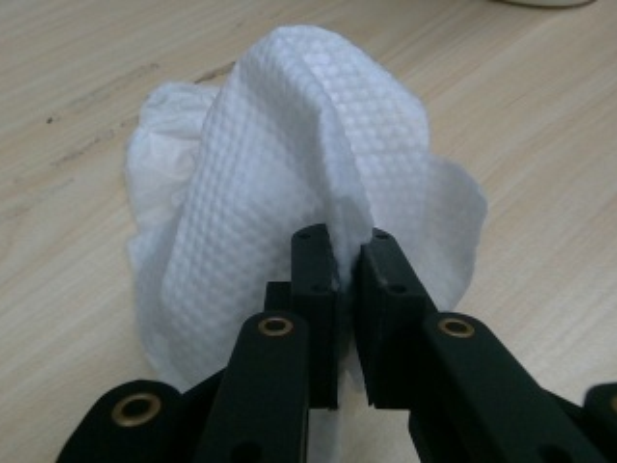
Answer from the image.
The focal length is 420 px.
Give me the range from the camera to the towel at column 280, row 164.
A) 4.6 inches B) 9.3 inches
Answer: A
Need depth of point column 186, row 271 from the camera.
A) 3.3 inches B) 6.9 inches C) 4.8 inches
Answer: C
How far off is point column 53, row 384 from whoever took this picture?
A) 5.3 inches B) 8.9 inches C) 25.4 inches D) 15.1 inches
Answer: A
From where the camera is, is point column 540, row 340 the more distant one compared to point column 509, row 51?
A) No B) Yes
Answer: A
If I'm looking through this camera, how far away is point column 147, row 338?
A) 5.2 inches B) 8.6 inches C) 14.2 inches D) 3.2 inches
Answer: A
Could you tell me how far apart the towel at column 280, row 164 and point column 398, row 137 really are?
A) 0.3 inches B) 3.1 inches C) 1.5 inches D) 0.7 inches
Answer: C
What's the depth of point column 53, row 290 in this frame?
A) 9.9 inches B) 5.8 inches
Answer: B
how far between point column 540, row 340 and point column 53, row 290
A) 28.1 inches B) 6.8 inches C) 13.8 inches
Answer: B
